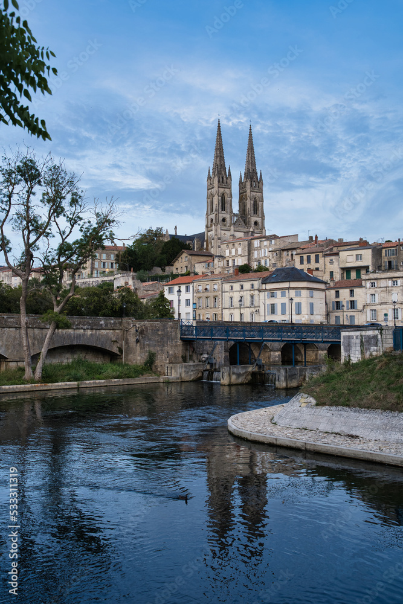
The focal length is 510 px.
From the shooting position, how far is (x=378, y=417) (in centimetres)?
1576

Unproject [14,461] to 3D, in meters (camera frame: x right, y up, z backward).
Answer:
(-5.76, -4.89, -15.67)

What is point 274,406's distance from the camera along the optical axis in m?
24.9

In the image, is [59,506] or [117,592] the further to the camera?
[59,506]

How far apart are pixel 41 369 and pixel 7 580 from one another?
26.8 m

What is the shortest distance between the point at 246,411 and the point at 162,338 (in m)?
18.9

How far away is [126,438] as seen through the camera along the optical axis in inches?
762

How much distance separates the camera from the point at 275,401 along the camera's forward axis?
1141 inches

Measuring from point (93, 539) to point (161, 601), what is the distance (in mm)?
2507

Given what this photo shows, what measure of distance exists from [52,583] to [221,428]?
42.4 feet

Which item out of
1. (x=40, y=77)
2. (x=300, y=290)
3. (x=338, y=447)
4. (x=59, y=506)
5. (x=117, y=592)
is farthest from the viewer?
(x=300, y=290)

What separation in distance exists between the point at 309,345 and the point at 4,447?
126 ft

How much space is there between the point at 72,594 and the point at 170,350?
113 feet

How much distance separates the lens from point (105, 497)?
41.1ft

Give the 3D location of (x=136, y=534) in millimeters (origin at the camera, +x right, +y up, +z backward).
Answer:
(-1323, -4753, -10430)

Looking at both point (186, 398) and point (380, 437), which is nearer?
point (380, 437)

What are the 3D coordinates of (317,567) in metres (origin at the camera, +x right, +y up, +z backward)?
(2.06, -4.71, -9.04)

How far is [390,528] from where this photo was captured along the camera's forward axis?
10.5 m

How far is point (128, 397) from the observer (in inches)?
1213

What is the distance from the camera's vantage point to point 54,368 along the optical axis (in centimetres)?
3684

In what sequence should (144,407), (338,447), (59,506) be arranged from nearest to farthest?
(59,506) < (338,447) < (144,407)

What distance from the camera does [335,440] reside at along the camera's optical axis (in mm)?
15852

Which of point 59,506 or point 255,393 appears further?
point 255,393
